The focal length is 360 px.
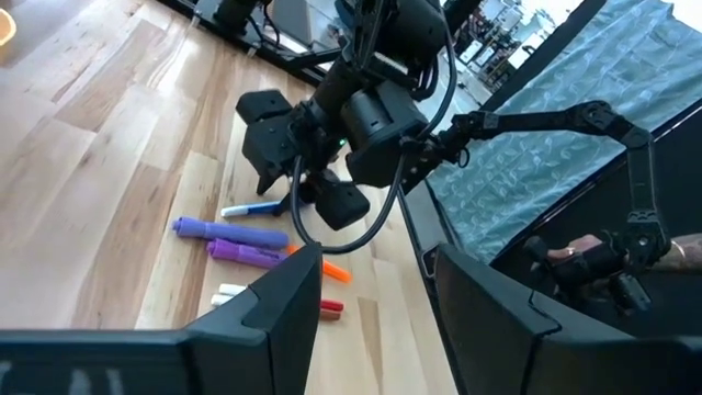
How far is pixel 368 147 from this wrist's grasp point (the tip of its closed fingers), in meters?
0.189

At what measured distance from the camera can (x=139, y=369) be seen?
35 millimetres

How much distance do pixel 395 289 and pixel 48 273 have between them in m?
0.368

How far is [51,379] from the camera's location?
0.114 ft

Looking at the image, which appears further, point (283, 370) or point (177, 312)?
point (177, 312)

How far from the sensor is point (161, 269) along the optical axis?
0.313 m

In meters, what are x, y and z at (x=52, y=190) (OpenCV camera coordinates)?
(-0.258, -0.009, 0.301)

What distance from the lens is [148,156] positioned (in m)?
0.386

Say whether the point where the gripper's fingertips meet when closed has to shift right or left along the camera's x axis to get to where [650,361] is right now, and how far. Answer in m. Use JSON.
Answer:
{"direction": "right", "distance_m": 0.024}

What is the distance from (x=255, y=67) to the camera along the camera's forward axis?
0.670m

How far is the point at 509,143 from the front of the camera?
2.412 meters

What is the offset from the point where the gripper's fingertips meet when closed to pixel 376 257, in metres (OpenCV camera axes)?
(0.023, 0.061, 0.400)

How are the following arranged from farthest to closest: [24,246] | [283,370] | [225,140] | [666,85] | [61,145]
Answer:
[666,85] → [225,140] → [61,145] → [24,246] → [283,370]

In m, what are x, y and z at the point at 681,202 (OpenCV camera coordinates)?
(1.428, 0.006, 1.528)

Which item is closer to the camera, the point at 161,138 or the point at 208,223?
the point at 208,223

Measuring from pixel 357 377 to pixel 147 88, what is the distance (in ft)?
1.425

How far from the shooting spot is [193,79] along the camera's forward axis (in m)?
0.527

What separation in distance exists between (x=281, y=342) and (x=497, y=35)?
563.0 cm

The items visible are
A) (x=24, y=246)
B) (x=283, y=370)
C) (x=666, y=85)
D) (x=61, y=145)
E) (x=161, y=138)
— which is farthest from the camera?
(x=666, y=85)

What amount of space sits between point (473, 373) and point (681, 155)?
6.890 ft

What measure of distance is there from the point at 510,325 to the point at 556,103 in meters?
2.594

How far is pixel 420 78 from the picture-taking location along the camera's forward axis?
12.92 inches

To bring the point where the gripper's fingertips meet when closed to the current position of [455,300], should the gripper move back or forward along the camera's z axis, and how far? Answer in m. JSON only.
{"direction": "back", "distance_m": 0.020}

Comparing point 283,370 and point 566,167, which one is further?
point 566,167

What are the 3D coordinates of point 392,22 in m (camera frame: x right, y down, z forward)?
(0.032, -0.147, 0.291)

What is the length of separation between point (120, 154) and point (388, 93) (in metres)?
0.283

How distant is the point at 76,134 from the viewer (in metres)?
0.350
